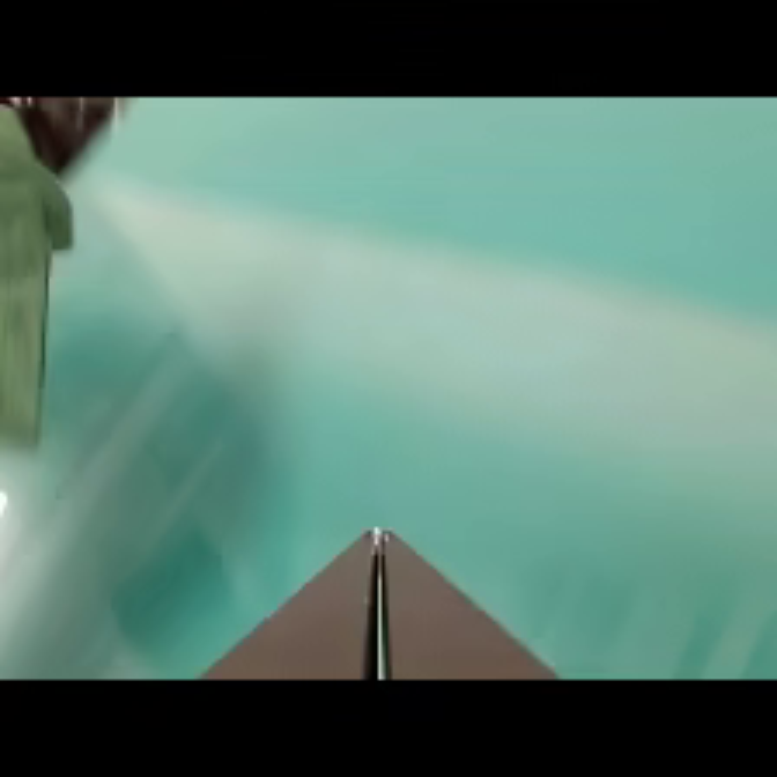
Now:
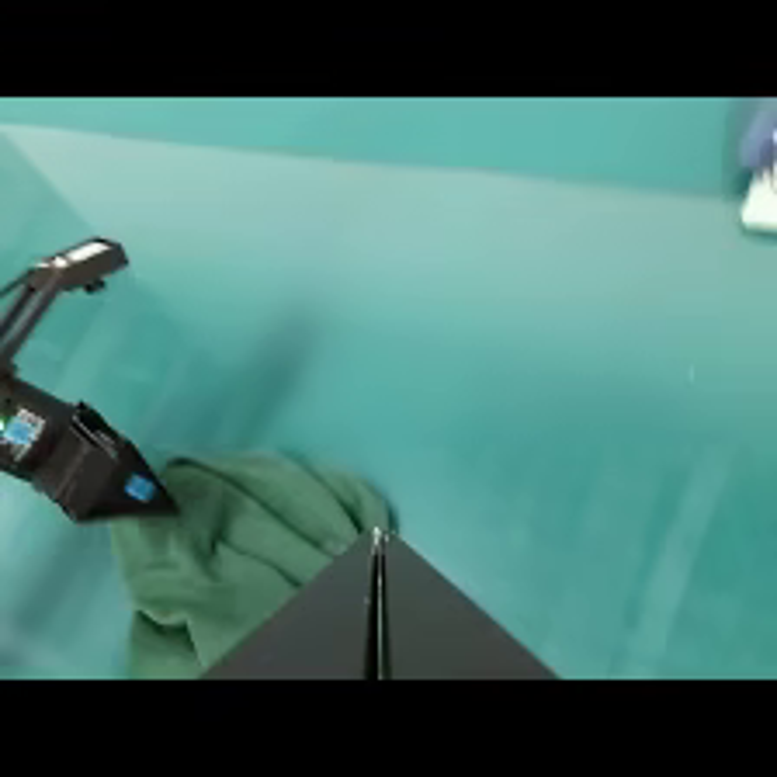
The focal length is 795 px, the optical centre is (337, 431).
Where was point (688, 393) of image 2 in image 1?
out of view
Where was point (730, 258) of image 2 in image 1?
out of view
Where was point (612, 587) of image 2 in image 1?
out of view
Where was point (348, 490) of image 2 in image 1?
hidden
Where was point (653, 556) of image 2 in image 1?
out of view
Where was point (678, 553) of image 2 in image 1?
out of view
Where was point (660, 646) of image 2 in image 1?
out of view
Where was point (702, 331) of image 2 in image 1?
out of view
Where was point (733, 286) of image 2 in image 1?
out of view
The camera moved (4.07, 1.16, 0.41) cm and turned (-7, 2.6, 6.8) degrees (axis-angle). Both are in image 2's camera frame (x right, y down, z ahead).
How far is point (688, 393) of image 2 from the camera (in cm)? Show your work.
Match in image 1: out of view, so can't triangulate
Estimated depth ≈ 52.6 cm
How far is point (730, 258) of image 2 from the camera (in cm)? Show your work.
Match in image 1: out of view, so can't triangulate
Estimated depth ≈ 55.8 cm
